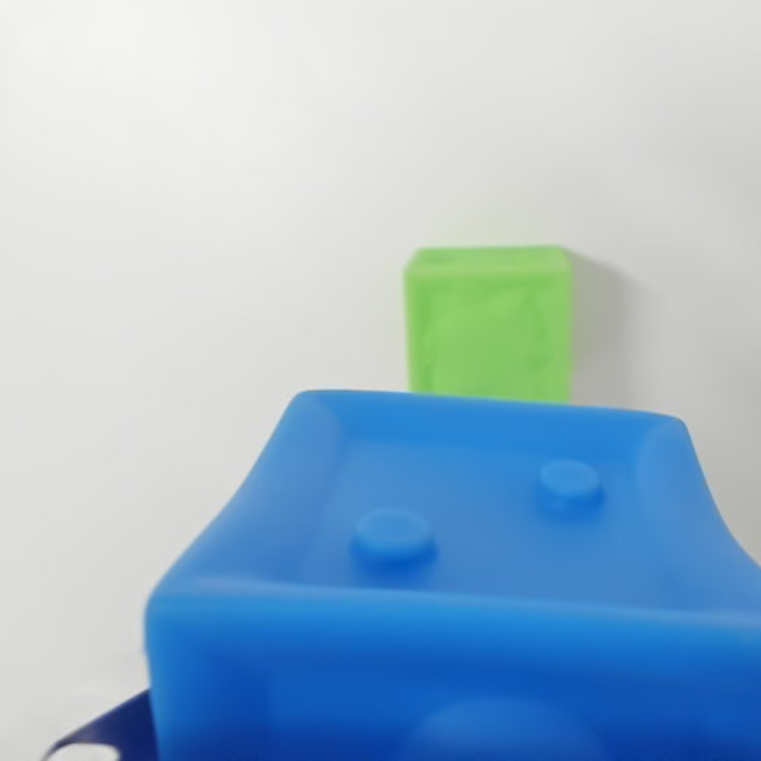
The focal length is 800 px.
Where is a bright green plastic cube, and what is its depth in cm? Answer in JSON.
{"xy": [489, 311], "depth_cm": 25.8}
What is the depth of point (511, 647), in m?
0.072
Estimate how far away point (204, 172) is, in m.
0.294
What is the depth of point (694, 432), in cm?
32.2
